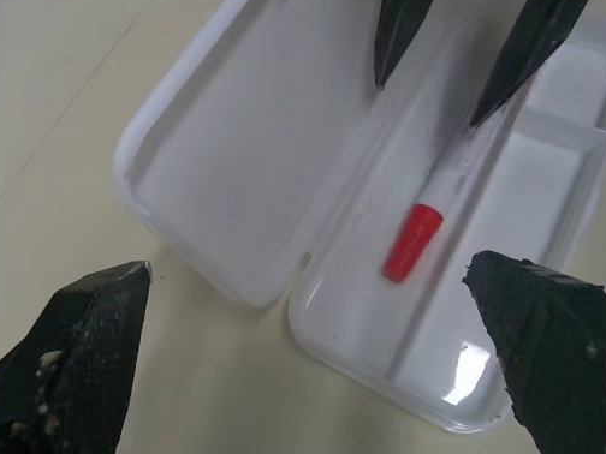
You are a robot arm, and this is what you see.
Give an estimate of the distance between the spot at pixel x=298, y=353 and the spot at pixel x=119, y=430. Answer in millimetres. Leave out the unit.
108
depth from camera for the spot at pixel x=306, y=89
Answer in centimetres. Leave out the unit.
16.9
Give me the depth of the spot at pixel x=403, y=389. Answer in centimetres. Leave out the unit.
17.5
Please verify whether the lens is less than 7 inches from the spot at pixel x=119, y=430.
yes
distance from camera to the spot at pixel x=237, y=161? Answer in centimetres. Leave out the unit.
15.0
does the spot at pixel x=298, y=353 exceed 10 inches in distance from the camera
no
